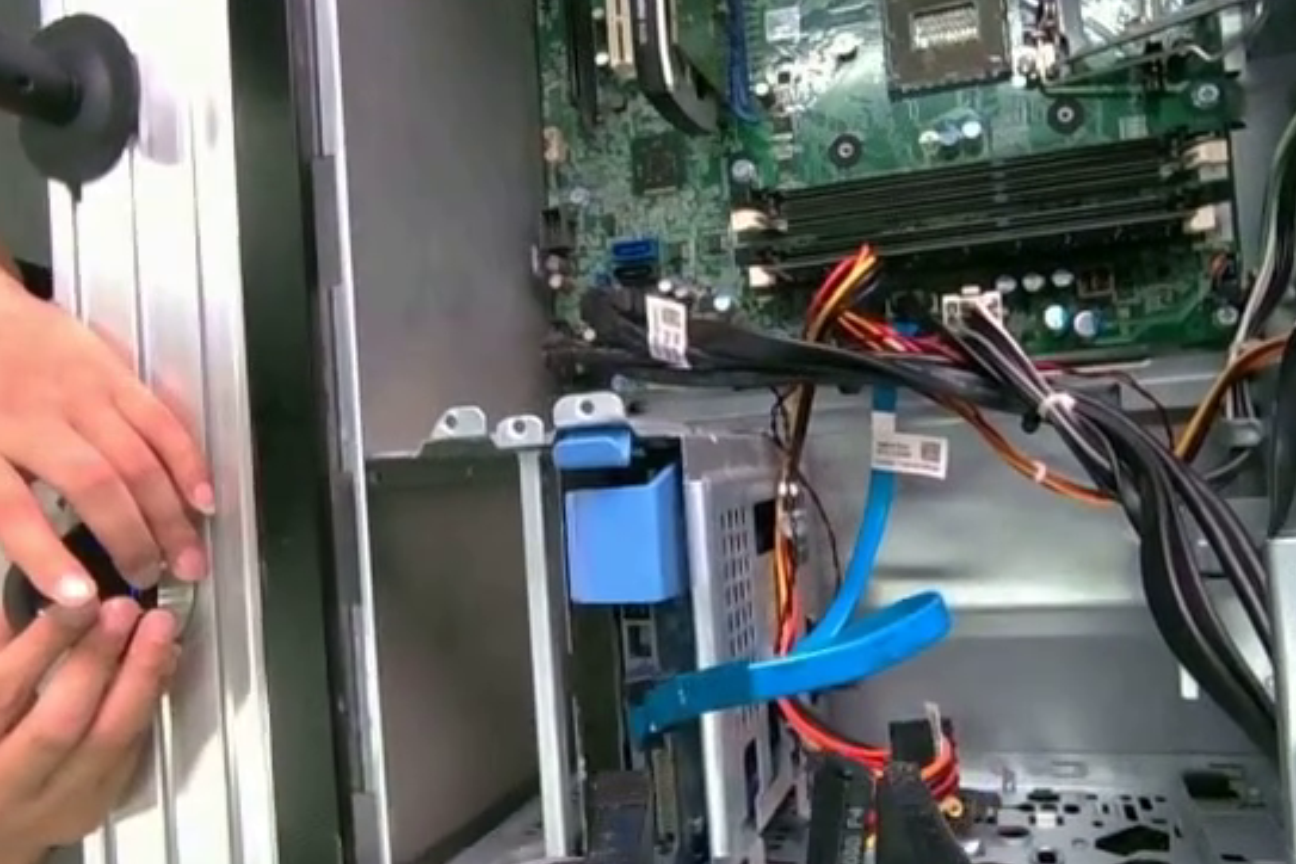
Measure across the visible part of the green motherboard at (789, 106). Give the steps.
Actual span ≈ 24.6 cm
Opposite edges: (545, 106), (1235, 106)
Span in the image = 1235 - 545 = 690 px
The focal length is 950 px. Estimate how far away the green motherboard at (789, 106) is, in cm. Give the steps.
Depth = focal length * actual span / span in the image = 950 * 24.6 / 690 = 33.9 cm
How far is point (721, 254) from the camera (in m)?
0.355
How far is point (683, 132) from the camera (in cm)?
35.9
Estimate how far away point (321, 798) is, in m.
0.220
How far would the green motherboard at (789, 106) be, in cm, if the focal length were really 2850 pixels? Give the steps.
Depth = focal length * actual span / span in the image = 2850 * 24.6 / 690 = 101.6 cm
